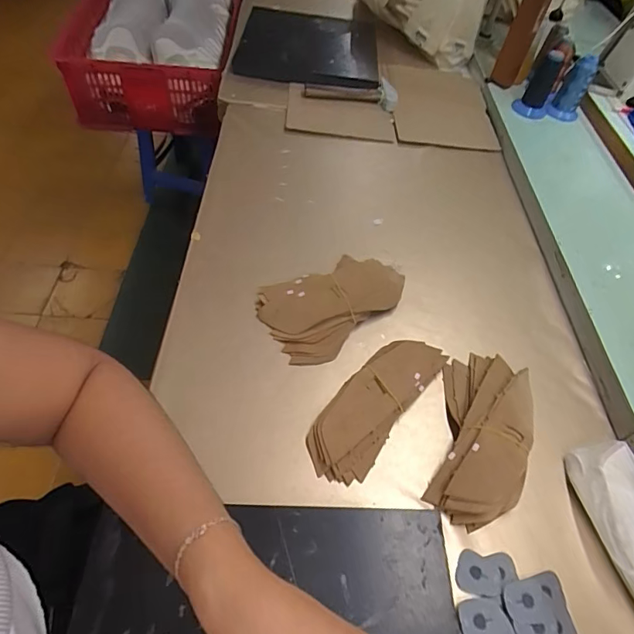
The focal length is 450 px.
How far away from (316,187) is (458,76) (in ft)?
1.70

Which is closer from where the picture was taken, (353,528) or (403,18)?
(353,528)

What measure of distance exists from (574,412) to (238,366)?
401mm

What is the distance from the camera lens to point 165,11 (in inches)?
53.31

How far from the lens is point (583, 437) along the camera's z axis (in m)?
0.51

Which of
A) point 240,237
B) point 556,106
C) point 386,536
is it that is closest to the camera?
point 386,536

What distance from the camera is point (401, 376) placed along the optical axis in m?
0.51

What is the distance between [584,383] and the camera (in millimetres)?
547

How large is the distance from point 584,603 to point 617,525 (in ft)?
0.25

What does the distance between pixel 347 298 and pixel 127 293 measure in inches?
63.83

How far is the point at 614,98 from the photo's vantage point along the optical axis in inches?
35.34

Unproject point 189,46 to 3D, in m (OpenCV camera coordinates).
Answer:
(-0.329, -0.696, 1.146)

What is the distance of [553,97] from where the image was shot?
2.848ft

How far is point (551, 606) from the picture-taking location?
0.40m

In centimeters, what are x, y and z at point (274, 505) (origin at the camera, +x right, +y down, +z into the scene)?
(-3.8, 17.1, 41.2)

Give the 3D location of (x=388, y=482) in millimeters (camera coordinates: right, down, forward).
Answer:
(72, 166, 453)

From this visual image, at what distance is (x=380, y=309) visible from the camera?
571 mm

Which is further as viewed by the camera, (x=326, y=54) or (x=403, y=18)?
(x=403, y=18)

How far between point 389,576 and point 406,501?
7.4 centimetres

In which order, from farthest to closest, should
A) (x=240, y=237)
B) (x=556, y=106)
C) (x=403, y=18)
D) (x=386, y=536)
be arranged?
(x=403, y=18) > (x=556, y=106) > (x=240, y=237) > (x=386, y=536)

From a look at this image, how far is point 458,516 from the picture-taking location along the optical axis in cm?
43.1

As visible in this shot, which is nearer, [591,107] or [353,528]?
[353,528]

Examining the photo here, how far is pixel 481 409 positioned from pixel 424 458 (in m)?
0.08
